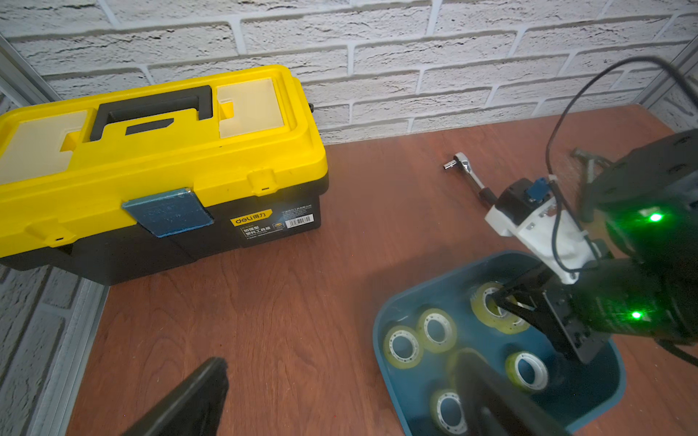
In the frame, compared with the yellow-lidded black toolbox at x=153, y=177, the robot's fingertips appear lower.
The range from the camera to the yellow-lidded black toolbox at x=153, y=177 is 24.2 cm.
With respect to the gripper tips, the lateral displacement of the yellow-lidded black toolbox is 18.8 cm left.
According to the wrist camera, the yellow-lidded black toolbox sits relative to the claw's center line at 1.7 cm up.
